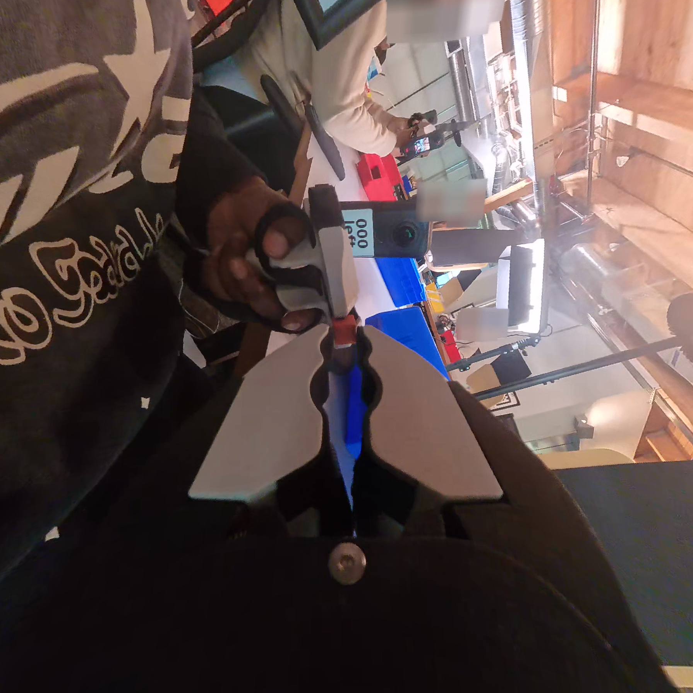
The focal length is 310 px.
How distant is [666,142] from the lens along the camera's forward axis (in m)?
3.246

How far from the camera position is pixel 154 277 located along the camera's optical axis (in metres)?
0.210

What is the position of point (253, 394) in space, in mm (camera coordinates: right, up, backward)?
(-26, -14, -89)

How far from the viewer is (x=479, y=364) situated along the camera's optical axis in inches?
141.70

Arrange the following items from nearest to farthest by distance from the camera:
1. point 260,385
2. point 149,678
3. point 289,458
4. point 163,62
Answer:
point 149,678 < point 289,458 < point 260,385 < point 163,62

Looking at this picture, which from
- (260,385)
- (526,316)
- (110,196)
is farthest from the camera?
(526,316)

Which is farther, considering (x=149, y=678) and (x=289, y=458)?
(x=289, y=458)

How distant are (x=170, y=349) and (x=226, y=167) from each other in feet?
0.462

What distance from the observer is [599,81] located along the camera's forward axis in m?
3.626

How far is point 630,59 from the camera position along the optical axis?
329.1cm

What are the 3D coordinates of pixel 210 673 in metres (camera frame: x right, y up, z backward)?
(-0.017, -0.041, -0.039)

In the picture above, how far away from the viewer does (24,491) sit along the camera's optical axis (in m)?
0.106

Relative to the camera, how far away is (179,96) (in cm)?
17.8

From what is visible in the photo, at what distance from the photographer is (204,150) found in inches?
9.08

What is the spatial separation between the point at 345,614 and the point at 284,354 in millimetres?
75

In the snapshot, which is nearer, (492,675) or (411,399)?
(492,675)

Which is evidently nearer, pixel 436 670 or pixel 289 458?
pixel 436 670

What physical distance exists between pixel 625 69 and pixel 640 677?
17.735 feet

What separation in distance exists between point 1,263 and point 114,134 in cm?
6.2

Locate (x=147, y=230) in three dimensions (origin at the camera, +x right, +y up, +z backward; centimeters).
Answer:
(-12.5, 7.3, -19.7)

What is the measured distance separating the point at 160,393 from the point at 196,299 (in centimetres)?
11.8

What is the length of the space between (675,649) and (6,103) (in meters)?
0.825

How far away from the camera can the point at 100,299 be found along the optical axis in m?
0.155
